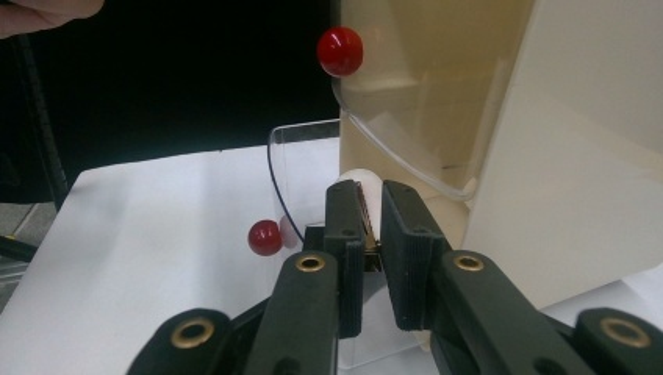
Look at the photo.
the spot at [641, 67] camera distance ... 9.5 cm
distance from camera to the spot at [505, 249] ... 12.6 cm
depth reading for the spot at [75, 321] ... 18.4 cm
farther from viewpoint the spot at [93, 358] vs the spot at [473, 114] ... The spot at [93, 358]
foreground pick, the spot at [125, 242] vs the spot at [554, 297] ... The spot at [554, 297]
3D dist the spot at [473, 114] to the spot at [93, 358] ... 20.4 cm
